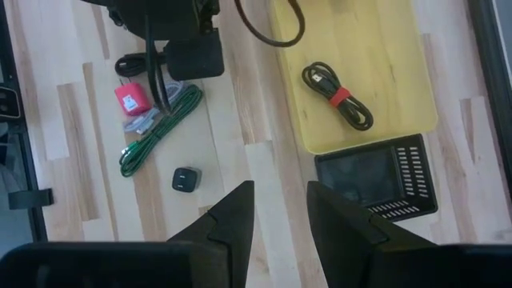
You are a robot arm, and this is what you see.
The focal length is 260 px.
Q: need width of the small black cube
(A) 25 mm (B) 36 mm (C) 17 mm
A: (B) 36 mm
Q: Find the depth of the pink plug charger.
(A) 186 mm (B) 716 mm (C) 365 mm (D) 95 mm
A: (C) 365 mm
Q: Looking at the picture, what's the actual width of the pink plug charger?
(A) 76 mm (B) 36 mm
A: (B) 36 mm
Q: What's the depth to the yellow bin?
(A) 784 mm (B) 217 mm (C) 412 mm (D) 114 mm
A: (C) 412 mm
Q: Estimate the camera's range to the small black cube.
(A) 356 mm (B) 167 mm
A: (A) 356 mm
